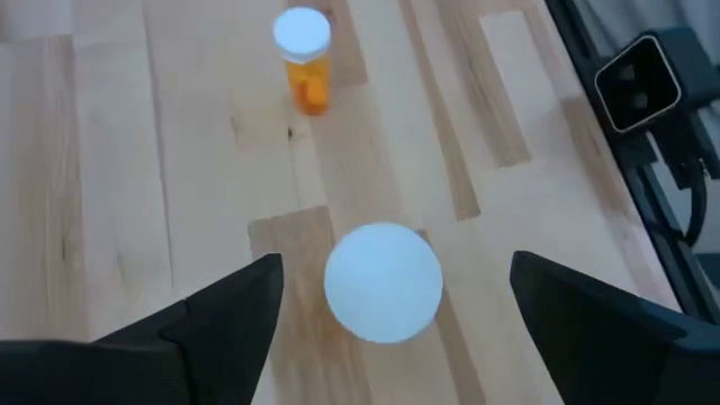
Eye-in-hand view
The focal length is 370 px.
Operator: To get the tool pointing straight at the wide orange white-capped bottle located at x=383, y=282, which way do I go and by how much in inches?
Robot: Shift 0.1 inches to the left and 0.7 inches down.
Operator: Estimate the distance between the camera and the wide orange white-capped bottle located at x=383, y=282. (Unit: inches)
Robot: 5.4 inches from the camera.
